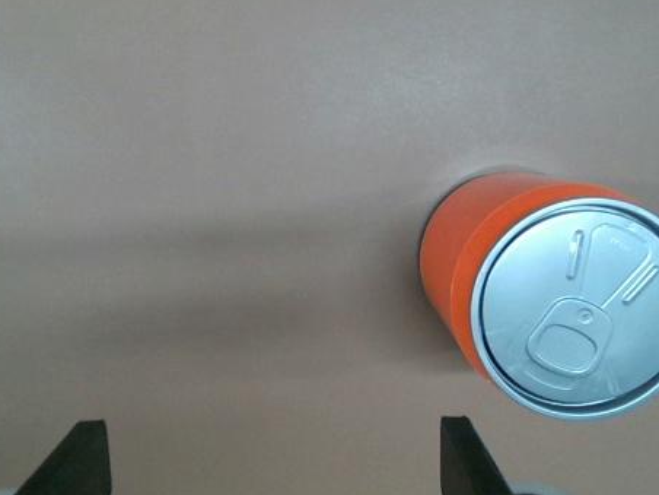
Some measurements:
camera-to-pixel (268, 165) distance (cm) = 59.8
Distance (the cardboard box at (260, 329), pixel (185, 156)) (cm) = not in frame
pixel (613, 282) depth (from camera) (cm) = 40.8
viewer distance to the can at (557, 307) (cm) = 41.2
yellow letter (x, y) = yellow letter not found
